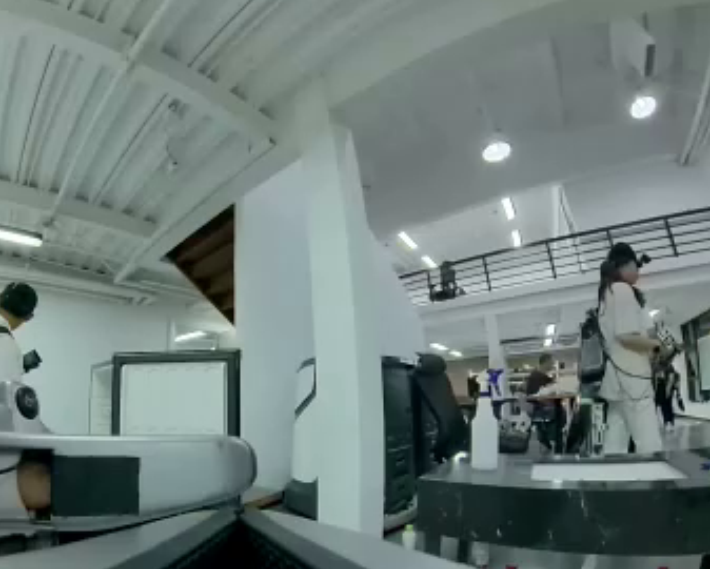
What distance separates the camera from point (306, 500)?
155.7cm

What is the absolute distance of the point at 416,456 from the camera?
1.99m

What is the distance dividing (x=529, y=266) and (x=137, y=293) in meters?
7.00

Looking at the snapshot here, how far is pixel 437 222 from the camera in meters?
8.23

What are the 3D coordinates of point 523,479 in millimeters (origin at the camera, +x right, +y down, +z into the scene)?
(456, 448, 714)

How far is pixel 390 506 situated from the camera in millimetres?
1526

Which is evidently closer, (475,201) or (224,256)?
(224,256)

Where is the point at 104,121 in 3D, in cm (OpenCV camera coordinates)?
(-148.4, -117.7, 161.5)

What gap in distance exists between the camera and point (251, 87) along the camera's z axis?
179.8 cm

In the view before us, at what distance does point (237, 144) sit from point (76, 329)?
122.19 inches

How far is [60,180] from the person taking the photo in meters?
1.87

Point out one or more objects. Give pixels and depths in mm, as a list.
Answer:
- spray bottle (487,435): 868 mm

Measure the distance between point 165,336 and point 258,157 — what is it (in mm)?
3221

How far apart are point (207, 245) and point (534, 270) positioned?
5885 mm

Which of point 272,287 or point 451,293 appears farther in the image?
point 451,293

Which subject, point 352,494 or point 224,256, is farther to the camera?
point 224,256

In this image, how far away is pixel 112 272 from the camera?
3419 mm

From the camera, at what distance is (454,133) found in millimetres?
5953
